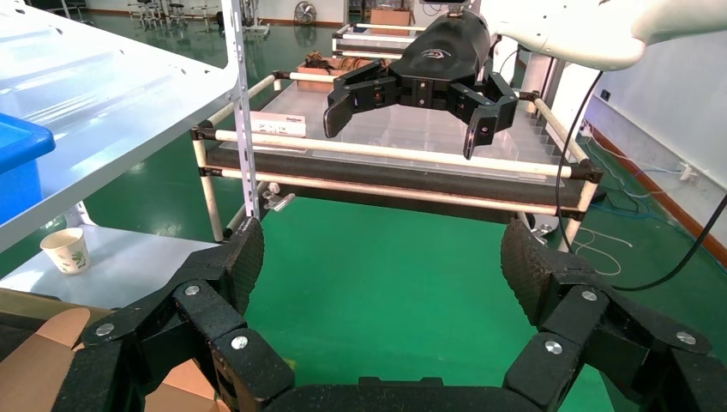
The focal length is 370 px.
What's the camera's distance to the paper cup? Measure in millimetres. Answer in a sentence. From the viewpoint of this photo, the paper cup is 761 millimetres away.
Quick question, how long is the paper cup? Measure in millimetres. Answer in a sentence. Judging from the image, the paper cup is about 99 millimetres long.
